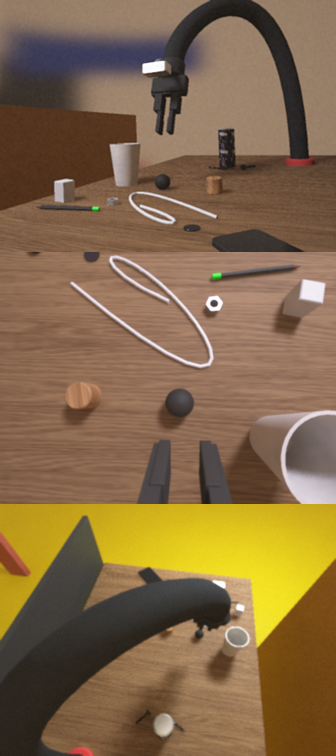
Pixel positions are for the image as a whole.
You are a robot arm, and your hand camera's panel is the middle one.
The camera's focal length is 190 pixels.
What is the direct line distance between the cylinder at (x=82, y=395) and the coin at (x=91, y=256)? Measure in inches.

About 8.1 inches.

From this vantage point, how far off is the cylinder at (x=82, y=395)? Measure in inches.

About 9.2 inches.

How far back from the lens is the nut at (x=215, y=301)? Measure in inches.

About 10.3 inches.

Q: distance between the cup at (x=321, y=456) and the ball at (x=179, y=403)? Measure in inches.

About 6.1 inches.

